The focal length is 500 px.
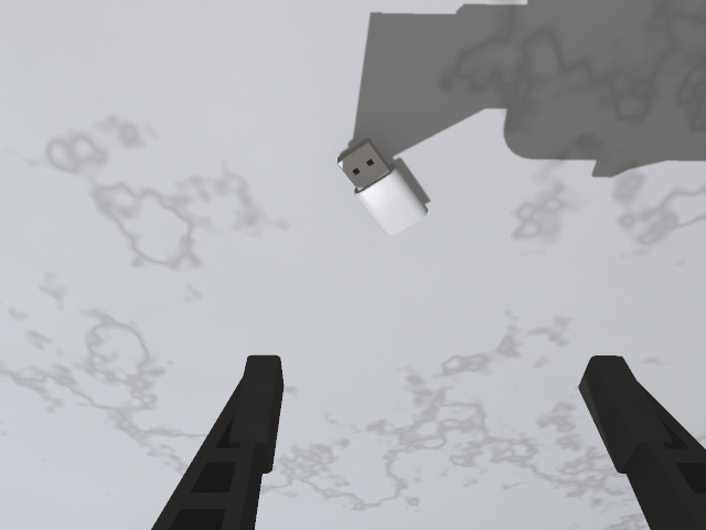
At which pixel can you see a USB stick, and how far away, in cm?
[382, 188], 15.7 cm

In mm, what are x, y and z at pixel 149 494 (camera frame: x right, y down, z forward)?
(-118, 133, 287)

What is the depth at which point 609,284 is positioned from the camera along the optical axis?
0.622ft

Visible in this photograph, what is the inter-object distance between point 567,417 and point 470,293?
0.10m

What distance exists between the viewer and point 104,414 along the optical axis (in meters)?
0.24

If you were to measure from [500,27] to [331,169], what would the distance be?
2.50 inches

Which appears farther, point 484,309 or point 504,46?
point 484,309

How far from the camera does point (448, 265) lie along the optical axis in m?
0.18

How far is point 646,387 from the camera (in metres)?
0.23

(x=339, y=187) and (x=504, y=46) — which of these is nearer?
(x=504, y=46)

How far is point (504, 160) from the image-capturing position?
15.9 centimetres

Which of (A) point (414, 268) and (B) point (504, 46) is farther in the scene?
(A) point (414, 268)

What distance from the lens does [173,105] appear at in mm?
149

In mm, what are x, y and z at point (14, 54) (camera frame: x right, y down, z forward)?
(-96, -59, 140)

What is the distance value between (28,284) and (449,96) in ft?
0.56

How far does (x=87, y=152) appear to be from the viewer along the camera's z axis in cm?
15.8

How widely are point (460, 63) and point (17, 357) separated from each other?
21.7 cm

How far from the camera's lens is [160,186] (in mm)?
165
